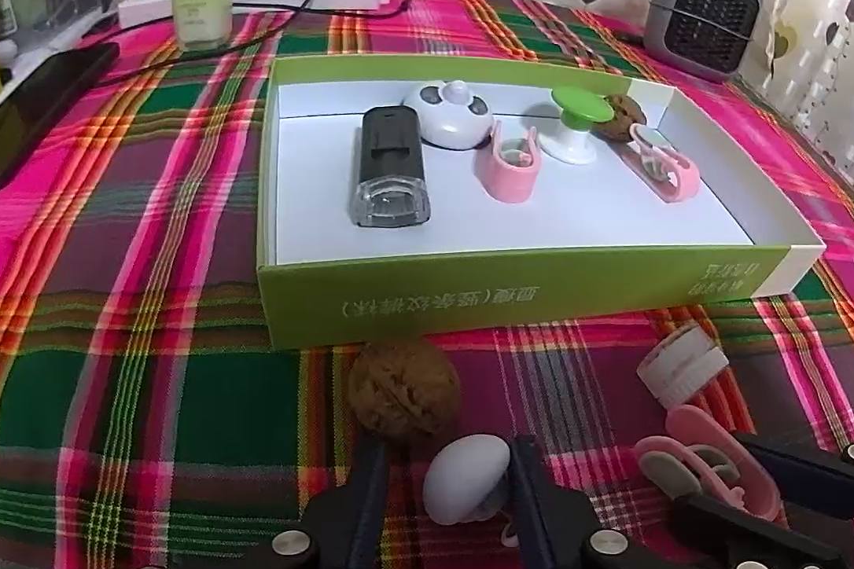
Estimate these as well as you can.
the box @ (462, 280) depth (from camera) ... 13.3 centimeters
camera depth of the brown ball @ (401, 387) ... 11.7 centimeters
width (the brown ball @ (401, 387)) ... 2.9 centimeters
